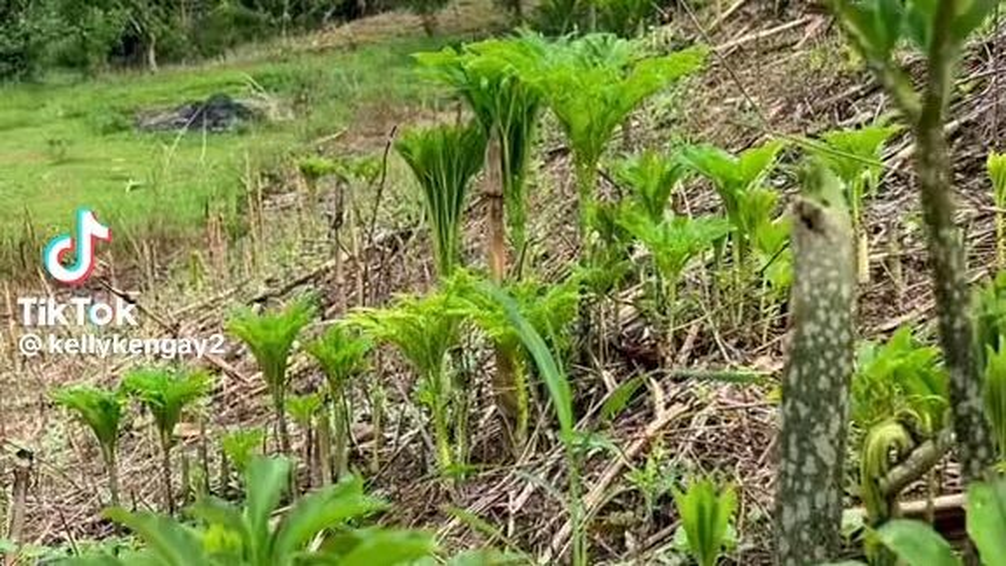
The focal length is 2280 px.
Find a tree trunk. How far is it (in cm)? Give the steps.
Pixel: (950, 257)
Endpoints: (940, 2), (971, 477)
Apparent span = sqrt((971 - 940)^2 + (477 - 2)^2) = 476 px
Physical span ≈ 72.3 cm
Depth = focal length * physical span / apparent span = 2280 * 72.3 / 476 = 346.3 cm
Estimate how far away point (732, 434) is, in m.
5.33
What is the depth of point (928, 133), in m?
3.42
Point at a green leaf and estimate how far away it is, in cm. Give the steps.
Pixel: (322, 516)
Endpoints: (273, 545), (362, 491)
Apparent span = sqrt((362 - 273)^2 + (545 - 491)^2) = 104 px
Physical span ≈ 17.5 cm
Depth = focal length * physical span / apparent span = 2280 * 17.5 / 104 = 383.7 cm
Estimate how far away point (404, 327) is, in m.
5.46
